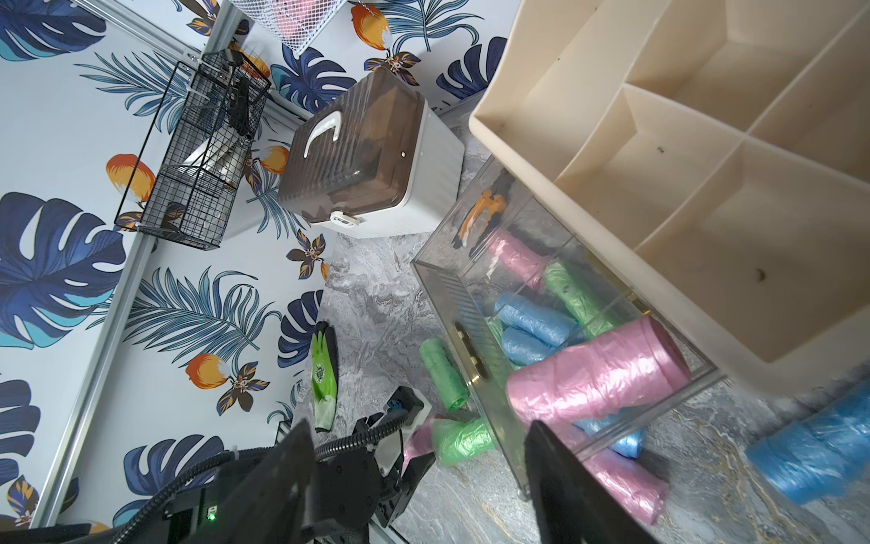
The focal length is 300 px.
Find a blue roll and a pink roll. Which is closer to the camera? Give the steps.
Blue roll: at (542, 322), depth ≈ 36.9 cm
Pink roll: at (626, 369), depth ≈ 16.5 cm
Compare the depths: 16.5 < 36.9
Closer to the camera: pink roll
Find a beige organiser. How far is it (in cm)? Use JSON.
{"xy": [678, 119], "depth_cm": 12.6}
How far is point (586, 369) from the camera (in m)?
0.182
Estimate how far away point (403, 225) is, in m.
0.571
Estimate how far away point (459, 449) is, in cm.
40.3
